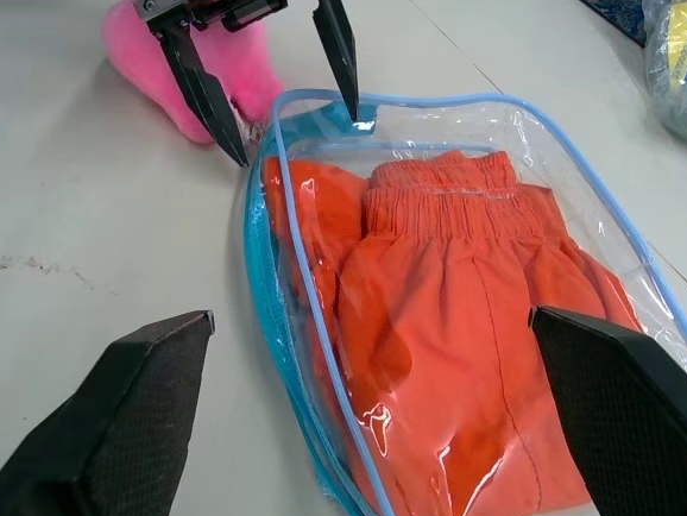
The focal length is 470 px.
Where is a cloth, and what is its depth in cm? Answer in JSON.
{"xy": [434, 255], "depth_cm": 22.4}
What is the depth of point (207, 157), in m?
0.260
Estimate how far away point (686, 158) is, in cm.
43.3
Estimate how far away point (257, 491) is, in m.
0.182
